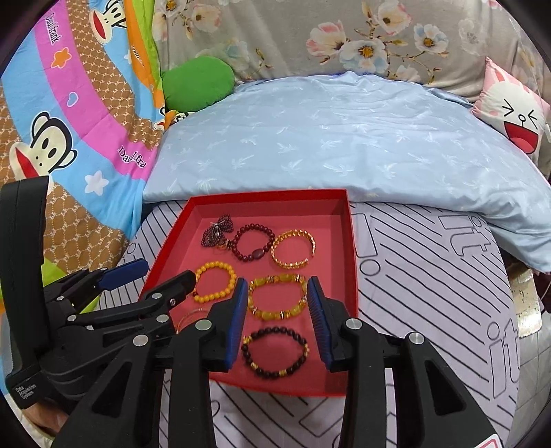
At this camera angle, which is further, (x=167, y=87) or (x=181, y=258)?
(x=167, y=87)

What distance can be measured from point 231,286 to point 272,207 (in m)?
0.129

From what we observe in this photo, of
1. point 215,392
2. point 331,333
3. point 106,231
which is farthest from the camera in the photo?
point 106,231

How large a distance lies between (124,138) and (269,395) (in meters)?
0.649

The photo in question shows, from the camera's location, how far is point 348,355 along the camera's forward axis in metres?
0.062

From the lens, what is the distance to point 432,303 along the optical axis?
19.0cm

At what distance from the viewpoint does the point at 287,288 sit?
24.5 cm

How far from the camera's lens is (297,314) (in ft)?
0.725

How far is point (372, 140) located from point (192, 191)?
365 millimetres

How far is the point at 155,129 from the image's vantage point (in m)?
0.551

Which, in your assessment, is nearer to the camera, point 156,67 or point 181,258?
point 181,258

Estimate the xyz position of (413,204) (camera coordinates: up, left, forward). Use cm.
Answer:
(4.3, -21.5, 28.5)

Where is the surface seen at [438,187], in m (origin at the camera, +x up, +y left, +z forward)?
(0.070, -0.260, 0.265)

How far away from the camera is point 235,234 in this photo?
1.042 feet

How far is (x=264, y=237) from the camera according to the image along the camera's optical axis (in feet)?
0.995

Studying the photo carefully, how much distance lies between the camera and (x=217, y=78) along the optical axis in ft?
2.444

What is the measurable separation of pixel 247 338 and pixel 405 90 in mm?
959
